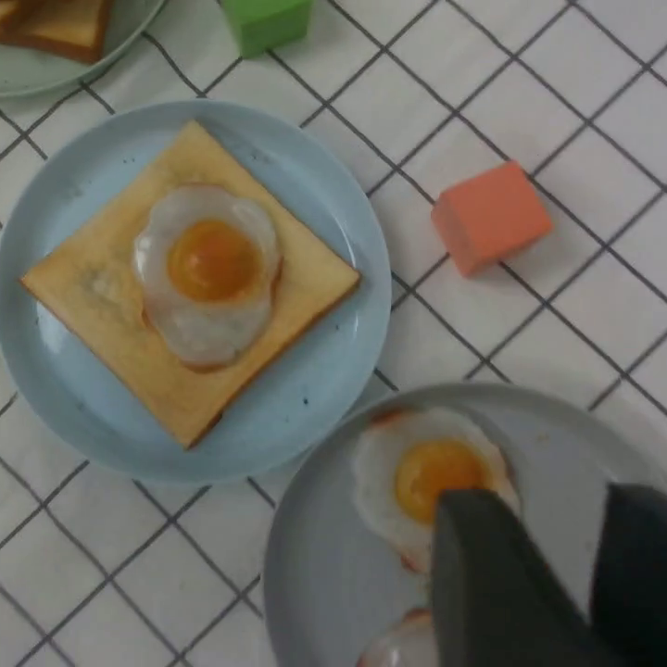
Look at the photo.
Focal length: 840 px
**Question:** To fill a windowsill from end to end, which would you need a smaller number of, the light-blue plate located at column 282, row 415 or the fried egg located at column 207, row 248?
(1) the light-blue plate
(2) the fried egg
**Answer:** (1)

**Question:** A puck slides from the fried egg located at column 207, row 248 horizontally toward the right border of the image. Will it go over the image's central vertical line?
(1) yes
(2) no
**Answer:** (1)

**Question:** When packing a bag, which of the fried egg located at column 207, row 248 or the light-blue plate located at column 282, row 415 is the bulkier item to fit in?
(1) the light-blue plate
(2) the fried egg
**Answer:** (1)

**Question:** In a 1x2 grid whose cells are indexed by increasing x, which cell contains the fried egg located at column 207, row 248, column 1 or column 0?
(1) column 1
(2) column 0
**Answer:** (2)

